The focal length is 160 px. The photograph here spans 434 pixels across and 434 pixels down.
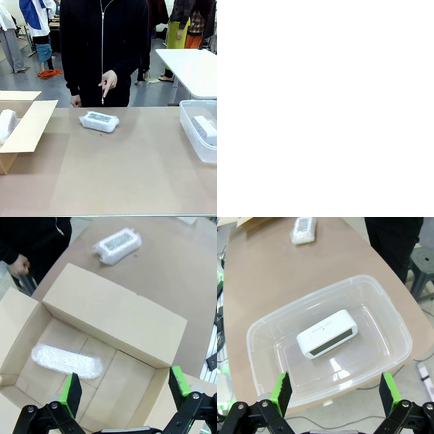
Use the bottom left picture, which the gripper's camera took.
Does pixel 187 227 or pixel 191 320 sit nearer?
pixel 191 320

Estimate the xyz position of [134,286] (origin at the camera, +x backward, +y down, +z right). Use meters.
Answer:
(-0.519, -0.126, 0.084)

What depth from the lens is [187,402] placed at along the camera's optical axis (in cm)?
8.3

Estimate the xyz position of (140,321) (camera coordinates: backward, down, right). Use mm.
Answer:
(-370, -10, 74)

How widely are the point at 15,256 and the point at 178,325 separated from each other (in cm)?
65.2

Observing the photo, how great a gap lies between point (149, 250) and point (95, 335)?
39.5cm

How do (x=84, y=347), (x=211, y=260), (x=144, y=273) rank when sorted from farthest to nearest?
(x=211, y=260)
(x=144, y=273)
(x=84, y=347)

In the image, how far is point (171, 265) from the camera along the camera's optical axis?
0.555 metres

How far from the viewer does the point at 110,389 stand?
16.55 inches

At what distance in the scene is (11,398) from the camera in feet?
1.045

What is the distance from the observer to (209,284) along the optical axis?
54.7 cm

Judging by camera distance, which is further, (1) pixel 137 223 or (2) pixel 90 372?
(1) pixel 137 223

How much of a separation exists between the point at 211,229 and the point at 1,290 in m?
1.913

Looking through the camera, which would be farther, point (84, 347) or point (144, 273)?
point (144, 273)

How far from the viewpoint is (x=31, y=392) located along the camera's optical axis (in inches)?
15.93

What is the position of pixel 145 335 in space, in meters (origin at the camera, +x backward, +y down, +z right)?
(-0.362, 0.023, 0.083)

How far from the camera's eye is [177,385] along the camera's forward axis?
10.8cm

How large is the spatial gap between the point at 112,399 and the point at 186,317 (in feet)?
1.137

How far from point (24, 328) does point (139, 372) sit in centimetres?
32.2

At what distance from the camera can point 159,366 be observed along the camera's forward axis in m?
0.402

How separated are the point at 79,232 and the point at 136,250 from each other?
1.516 m

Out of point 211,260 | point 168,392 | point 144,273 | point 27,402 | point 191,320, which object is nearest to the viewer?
point 168,392

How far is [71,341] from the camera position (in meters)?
0.453
